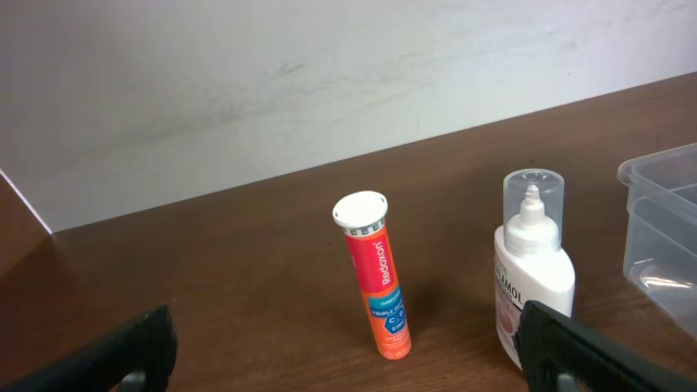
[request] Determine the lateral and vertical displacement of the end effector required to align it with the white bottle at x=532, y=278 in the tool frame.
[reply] 10.4 cm to the right, 5.6 cm down
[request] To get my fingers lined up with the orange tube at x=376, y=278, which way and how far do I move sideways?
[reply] 1.8 cm to the right
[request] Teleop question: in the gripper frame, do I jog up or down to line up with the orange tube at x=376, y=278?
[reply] down
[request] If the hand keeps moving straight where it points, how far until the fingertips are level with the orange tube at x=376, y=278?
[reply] about 11.4 cm
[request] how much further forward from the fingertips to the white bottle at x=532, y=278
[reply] about 8.8 cm
